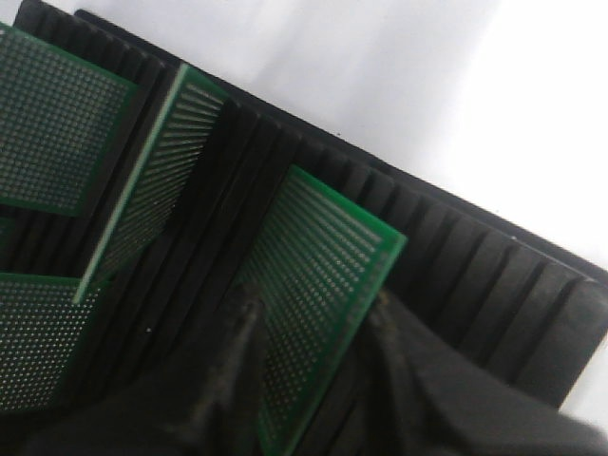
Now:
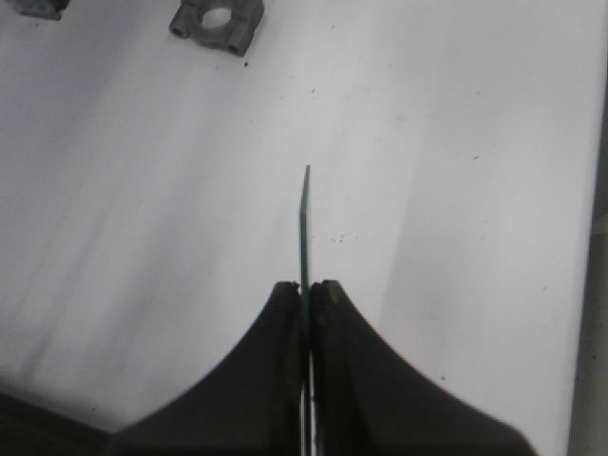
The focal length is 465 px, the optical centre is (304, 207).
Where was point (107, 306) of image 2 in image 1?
[370, 32]
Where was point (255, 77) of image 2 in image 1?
out of view
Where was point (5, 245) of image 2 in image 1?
out of view
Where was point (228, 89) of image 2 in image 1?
out of view
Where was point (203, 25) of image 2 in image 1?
out of view
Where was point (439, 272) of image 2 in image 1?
out of view
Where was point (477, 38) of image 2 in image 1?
out of view
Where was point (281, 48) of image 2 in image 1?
out of view
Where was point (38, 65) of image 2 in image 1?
out of view
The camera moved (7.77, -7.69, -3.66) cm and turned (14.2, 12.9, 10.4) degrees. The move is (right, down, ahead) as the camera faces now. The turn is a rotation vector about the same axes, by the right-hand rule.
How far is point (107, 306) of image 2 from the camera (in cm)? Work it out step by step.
Match in image 1: (370, 32)
Lens distortion: small
Corrected for the turn = (370, 32) rotated by (-14.2, -12.9, -10.4) degrees = (243, 155)
Shift in y = 155 - 306 = -151 px
Pixels from centre = 155 - 207 = -52 px
Depth = (focal length * move down - pixels from centre * move ahead) / shift = (465 * (-7.69) - (-52) * (-3.66)) / (-151) = (-3575.85 - 190.32) / (-151) = -3766.17 / (-151) = 24.9 cm
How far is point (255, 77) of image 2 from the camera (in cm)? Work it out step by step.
Match in image 1: out of view, so can't triangulate
Depth ≈ 29.5 cm
